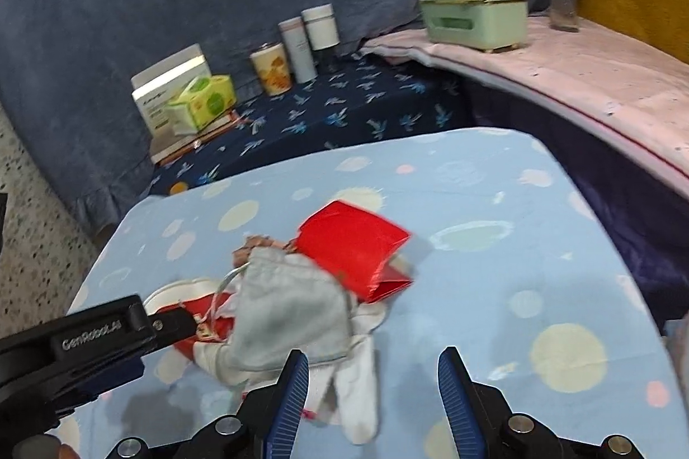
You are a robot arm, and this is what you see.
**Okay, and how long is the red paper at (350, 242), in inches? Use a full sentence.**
End to end, the red paper at (350, 242) spans about 3.7 inches.

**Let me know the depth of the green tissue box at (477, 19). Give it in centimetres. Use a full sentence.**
From the lens, the green tissue box at (477, 19) is about 48.1 centimetres away.

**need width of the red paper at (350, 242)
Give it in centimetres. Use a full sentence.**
For the red paper at (350, 242), the width is 5.5 centimetres.

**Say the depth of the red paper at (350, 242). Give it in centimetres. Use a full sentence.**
Looking through the camera, the red paper at (350, 242) is about 24.6 centimetres away.

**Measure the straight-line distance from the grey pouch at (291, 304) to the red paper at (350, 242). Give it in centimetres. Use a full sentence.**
The straight-line distance between the grey pouch at (291, 304) and the red paper at (350, 242) is 6.2 centimetres.

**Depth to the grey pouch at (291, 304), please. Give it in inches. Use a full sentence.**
From the viewpoint of this photo, the grey pouch at (291, 304) is 8.6 inches away.

